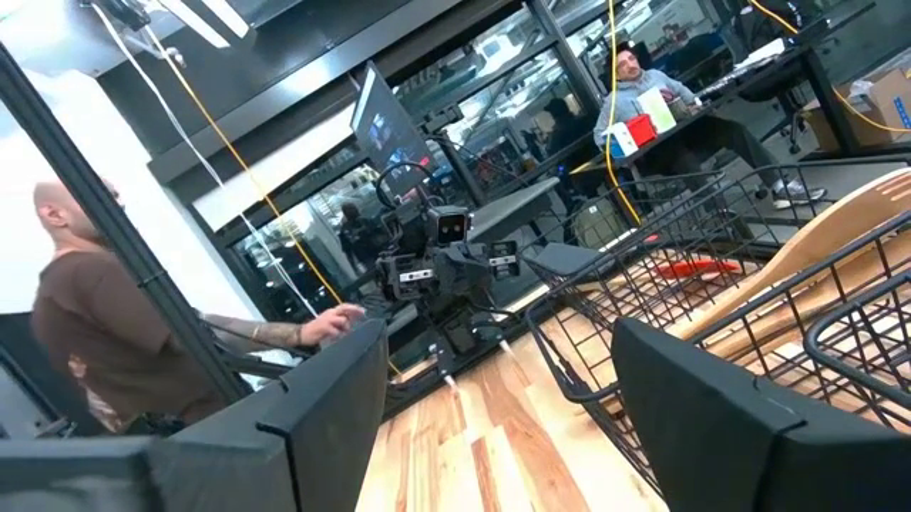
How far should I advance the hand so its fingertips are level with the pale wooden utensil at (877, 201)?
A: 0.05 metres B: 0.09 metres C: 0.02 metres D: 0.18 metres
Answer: D
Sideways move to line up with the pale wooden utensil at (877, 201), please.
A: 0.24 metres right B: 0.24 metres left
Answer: A
